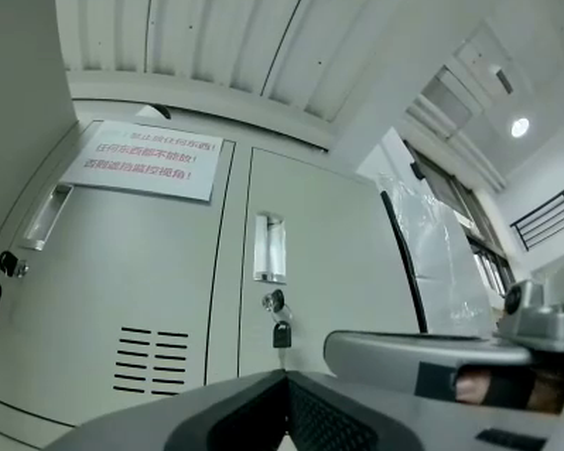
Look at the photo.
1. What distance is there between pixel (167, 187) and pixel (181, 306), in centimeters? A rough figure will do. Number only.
16
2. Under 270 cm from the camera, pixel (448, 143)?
no
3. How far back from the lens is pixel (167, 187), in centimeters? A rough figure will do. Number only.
27
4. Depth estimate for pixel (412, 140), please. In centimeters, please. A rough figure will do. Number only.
368
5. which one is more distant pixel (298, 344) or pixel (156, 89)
pixel (156, 89)
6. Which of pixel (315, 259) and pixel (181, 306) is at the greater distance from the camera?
pixel (315, 259)
